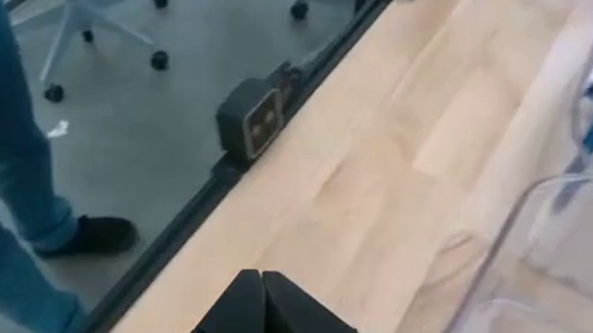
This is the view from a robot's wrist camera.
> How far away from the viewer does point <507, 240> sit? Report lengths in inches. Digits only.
13.6
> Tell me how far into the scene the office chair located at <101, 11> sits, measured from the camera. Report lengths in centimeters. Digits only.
180.9
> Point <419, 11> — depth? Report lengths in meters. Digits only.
0.511
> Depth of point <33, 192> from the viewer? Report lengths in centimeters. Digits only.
100.9
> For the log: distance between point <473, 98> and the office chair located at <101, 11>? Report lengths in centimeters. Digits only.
172.9
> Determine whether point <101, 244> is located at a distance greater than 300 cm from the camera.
No
